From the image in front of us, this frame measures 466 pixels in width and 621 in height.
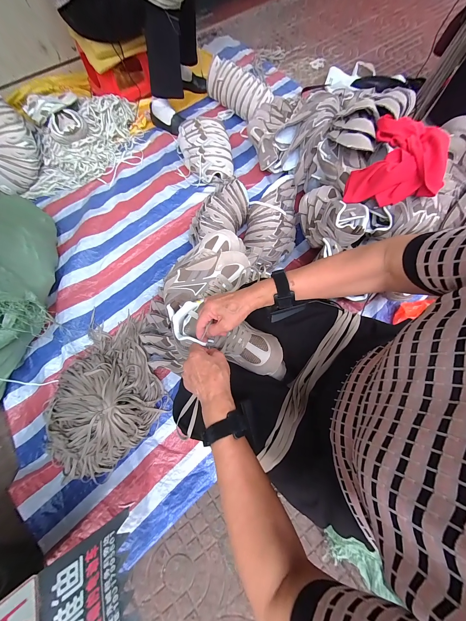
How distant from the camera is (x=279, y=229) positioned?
0.81m

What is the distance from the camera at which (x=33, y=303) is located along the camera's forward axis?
2.306 ft

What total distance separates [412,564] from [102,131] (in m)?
1.54

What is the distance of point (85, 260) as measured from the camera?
0.92 m

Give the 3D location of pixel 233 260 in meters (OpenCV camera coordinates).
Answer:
(0.001, -0.122, 0.569)

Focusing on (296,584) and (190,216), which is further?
(190,216)

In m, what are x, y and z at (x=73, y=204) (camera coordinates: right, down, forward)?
(-0.685, -0.456, 1.005)

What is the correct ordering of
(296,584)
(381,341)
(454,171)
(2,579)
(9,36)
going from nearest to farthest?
(296,584), (381,341), (2,579), (454,171), (9,36)

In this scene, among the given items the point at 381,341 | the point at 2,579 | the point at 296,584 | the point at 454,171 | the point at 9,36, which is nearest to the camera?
the point at 296,584

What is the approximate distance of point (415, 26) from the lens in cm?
135.5

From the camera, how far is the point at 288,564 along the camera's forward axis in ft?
0.77

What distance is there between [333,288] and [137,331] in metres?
0.69

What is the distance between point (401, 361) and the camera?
0.25 m

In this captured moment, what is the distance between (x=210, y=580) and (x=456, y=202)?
1311 mm

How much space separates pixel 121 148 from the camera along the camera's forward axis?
1103mm

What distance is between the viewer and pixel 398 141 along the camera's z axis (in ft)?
2.08

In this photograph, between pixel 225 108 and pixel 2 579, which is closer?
pixel 2 579

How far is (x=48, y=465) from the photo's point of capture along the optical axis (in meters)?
0.67

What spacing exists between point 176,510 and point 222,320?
1.977 ft

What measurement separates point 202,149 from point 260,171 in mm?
261

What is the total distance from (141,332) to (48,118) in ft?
3.30

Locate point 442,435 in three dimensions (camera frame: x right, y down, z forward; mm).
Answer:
(161, 95, 179)

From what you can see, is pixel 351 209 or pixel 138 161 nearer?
pixel 351 209
